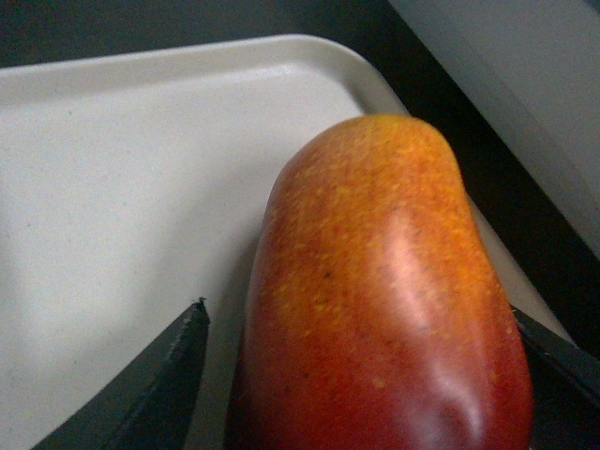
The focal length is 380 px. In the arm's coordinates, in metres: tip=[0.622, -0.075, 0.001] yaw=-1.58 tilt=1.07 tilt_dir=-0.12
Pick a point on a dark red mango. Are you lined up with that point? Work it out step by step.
Dark red mango: at (385, 309)
Going straight down, the gripper lands at: (341, 317)
Offset right in the picture ≈ -0.004 m
Offset up in the picture ≈ -0.011 m (as if seen from straight overhead; perspective puts the point's pixel above the landing spot)
Picture right, in the arm's axes = (cos(yaw), sin(yaw)) = (cos(-1.58), sin(-1.58)) = (-0.009, -1.000)
Picture up, in the arm's axes = (-sin(yaw), cos(yaw)) = (1.000, -0.009)
Move = offset right · picture right + offset up · picture up = -0.004 · (-0.009, -1.000) + (-0.011) · (1.000, -0.009) = (-0.011, 0.004) m
Target = tip + move = (0.622, -0.075) + (-0.011, 0.004) = (0.611, -0.071) m
Length of the move = √((-0.011)² + 0.004²) = 0.012 m
Lined up (within 0.02 m)? 0.012 < 0.02, so yes
